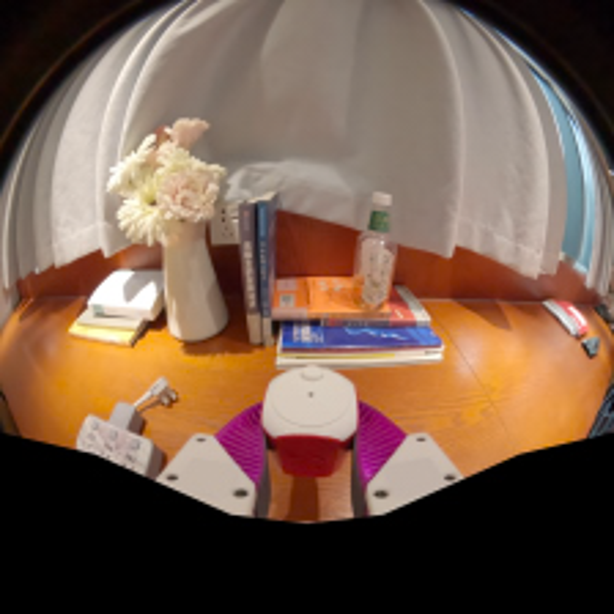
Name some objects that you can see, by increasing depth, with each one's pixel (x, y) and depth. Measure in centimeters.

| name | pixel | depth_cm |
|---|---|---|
| white flower | [127, 176] | 23.1 |
| white flower | [141, 223] | 23.7 |
| white flower | [171, 157] | 26.1 |
| blue book | [267, 206] | 29.1 |
| upright dark book | [248, 212] | 29.4 |
| clear glass bottle | [374, 275] | 37.8 |
| white flower vase | [195, 311] | 38.7 |
| blue book | [297, 335] | 39.6 |
| white wall outlet | [226, 217] | 41.9 |
| orange book | [294, 297] | 45.1 |

